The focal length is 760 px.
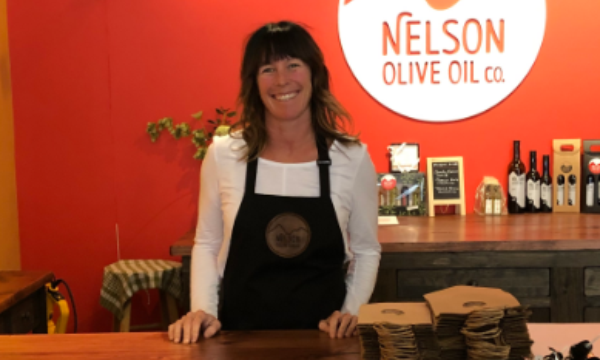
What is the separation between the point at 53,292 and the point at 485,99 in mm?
2300

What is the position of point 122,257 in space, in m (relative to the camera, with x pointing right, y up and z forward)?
(-0.94, -0.41, 4.04)

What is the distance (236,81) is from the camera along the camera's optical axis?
3962 mm

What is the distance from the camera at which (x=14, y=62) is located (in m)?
3.96

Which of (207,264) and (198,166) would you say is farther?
(198,166)

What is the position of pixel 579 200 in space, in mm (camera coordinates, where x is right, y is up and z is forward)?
(1423, -102, 3827)

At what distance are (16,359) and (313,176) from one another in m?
0.94

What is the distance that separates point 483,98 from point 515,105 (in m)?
0.17

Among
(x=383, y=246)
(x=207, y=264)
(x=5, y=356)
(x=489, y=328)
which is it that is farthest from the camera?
(x=383, y=246)

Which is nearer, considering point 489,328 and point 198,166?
point 489,328

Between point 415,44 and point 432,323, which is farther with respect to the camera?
point 415,44

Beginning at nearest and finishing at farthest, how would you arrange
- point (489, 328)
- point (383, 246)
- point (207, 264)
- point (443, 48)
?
point (489, 328) → point (207, 264) → point (383, 246) → point (443, 48)

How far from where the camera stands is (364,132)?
155 inches

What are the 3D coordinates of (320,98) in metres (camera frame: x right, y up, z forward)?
(0.06, 0.25, 2.29)

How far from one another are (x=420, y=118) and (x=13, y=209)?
7.14 ft

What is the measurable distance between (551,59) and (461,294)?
2.55m

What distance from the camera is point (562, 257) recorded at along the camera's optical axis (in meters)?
3.14

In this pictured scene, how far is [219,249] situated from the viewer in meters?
2.32

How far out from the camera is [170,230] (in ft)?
13.2

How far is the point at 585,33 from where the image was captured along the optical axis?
3.83 metres

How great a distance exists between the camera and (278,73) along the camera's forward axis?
2155 mm

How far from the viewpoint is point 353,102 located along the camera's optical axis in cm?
394

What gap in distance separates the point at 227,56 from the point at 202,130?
1.33ft
